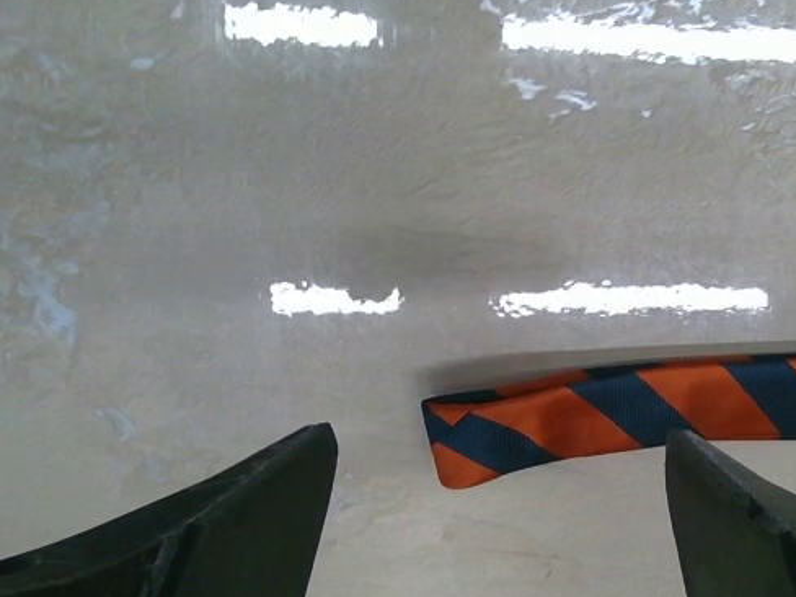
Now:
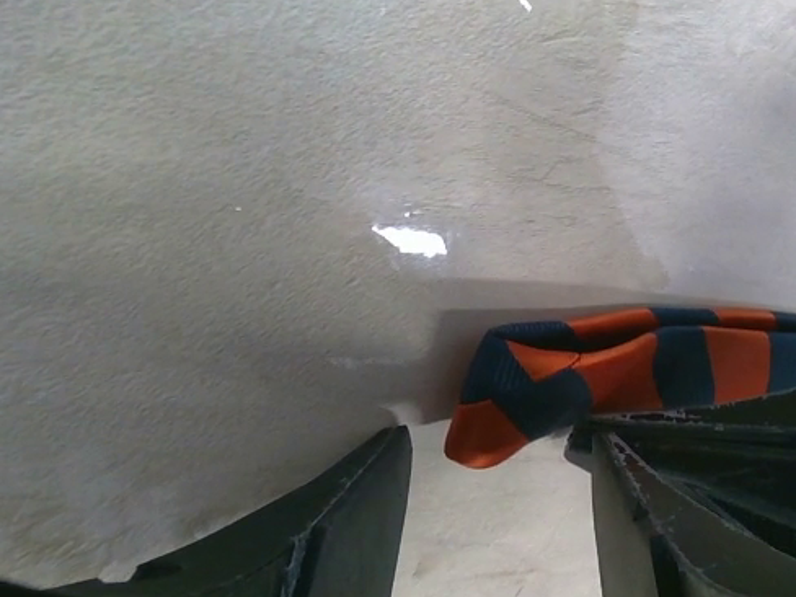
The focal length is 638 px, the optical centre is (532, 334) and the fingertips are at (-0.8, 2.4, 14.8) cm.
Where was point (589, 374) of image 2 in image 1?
[505, 420]
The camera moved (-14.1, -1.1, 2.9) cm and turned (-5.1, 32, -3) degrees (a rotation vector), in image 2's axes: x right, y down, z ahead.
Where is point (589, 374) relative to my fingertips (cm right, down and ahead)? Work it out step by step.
Same point in image 1: (505, 420)
Lens distortion: small
Corrected for the turn = (505, 420) rotated by (5.1, -32, 3) degrees = (93, 360)
Disparity in x = 93 − 589 = -496 px
Pixels from centre = 93 − 532 = -439 px
Depth = (focal length × move right − pixels from centre × move ahead) ÷ disparity = (638 × (-14.1) − (-439) × 2.9) ÷ (-496) = (-8995.8 − (-1273.1)) ÷ (-496) = -7722.7 ÷ (-496) = 15.6 cm
Right of the camera = (x − centre x) × depth ÷ focal length = (589 − 532) × 15.6 ÷ 638 = 1.4 cm
Down from the camera = (y − centre y) × depth ÷ focal length = (374 − 334) × 15.6 ÷ 638 = 1.0 cm
Offset = (right, down, depth) − fingertips = (1.4, 1.0, 15.6) − (-0.8, 2.4, 14.8) = (2.2, -1.4, 0.8) cm
Between the fingers? no
